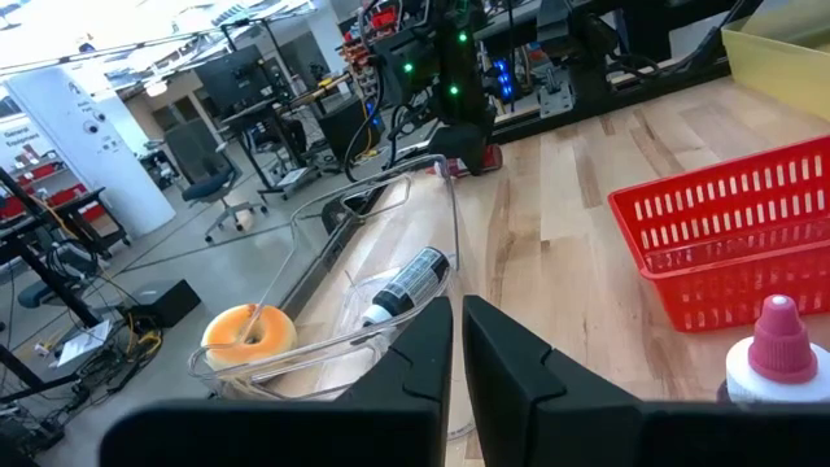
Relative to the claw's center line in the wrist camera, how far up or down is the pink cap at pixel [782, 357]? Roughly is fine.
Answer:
down 24 mm
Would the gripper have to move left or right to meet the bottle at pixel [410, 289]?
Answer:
left
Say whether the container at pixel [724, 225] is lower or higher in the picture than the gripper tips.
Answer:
higher
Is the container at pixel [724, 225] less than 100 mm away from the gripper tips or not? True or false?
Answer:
false
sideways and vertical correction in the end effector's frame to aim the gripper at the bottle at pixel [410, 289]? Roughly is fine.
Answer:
left 18 mm, down 106 mm
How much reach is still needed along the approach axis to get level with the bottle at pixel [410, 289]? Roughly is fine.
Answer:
218 mm
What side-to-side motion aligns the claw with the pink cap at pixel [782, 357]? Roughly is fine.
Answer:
right 103 mm
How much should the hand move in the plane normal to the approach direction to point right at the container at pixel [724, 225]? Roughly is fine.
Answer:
right 215 mm, down 41 mm
